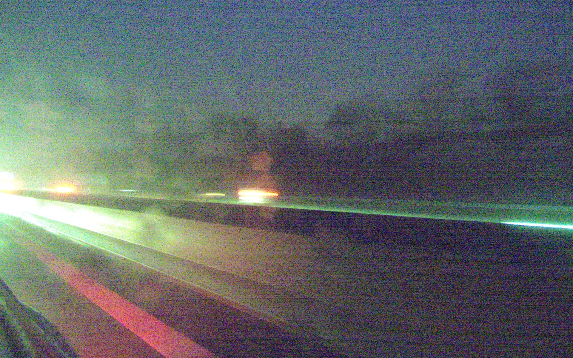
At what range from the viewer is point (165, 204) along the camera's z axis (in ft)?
29.8

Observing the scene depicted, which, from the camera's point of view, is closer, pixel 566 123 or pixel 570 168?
pixel 570 168

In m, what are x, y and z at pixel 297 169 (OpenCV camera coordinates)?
(2.32, -1.14, 43.64)

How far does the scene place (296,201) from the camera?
18.8ft

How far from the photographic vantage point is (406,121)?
32.2m

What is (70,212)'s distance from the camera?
8.83 m

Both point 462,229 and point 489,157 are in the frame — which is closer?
point 462,229

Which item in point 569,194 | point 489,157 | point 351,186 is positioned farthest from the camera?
point 351,186

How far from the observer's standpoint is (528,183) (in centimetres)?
2389

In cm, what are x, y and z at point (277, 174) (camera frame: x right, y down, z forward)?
(-69, -52, 4733)

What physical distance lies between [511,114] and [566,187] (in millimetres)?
7305

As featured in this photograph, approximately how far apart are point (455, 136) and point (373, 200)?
12.7 meters

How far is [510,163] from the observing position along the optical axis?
78.0ft

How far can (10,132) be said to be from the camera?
394 centimetres

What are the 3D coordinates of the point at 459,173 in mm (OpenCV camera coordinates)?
(16468, -421, 27663)

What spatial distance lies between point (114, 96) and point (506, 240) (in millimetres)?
4234

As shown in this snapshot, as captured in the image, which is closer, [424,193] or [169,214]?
[169,214]

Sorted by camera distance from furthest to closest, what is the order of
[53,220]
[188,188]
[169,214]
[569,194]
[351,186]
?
[188,188], [351,186], [569,194], [53,220], [169,214]

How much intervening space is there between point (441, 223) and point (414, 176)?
29319 mm

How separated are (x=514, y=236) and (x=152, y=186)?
65601 millimetres

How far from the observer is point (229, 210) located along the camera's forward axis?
698 cm

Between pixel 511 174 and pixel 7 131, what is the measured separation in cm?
3164

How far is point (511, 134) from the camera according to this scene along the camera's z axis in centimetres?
2780
